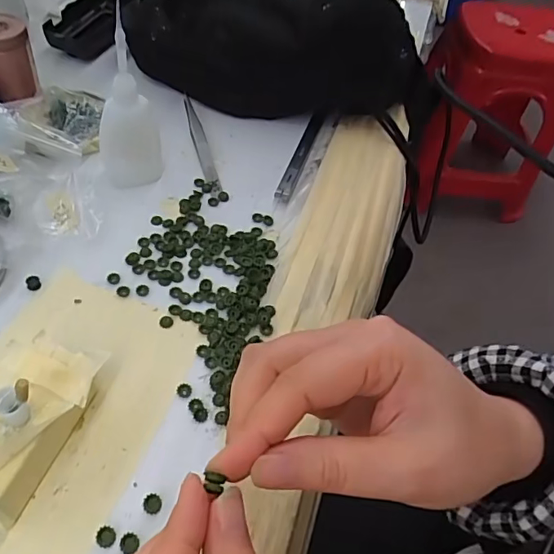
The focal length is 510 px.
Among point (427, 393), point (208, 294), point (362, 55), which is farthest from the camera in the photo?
point (362, 55)

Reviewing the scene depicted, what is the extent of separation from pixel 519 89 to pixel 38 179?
4.424ft

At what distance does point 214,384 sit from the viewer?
0.931ft

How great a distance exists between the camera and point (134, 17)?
1.416 ft

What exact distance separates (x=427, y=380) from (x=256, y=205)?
0.727ft

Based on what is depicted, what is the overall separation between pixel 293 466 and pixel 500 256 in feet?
5.068

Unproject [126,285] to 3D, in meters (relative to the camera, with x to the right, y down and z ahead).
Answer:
(-0.098, 0.005, 0.321)

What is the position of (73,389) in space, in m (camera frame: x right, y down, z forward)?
(-0.099, 0.055, 0.237)

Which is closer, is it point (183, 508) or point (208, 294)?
point (183, 508)

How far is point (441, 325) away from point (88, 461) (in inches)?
54.88

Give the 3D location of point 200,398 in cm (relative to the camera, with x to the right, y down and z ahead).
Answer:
(-4.4, 6.8, 28.1)

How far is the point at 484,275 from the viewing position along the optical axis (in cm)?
157.3

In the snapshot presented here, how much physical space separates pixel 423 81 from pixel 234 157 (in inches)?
7.69

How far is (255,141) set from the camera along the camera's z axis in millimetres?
443

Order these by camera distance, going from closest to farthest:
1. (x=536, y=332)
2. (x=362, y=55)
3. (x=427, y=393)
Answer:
(x=427, y=393), (x=362, y=55), (x=536, y=332)

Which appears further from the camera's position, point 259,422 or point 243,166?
point 243,166

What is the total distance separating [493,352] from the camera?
0.921ft

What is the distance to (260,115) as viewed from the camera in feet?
1.482

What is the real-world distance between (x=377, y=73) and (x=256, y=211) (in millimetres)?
160

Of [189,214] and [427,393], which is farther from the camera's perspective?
[189,214]

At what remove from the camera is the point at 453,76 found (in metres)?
1.295

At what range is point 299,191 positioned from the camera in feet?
1.302

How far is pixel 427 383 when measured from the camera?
195mm
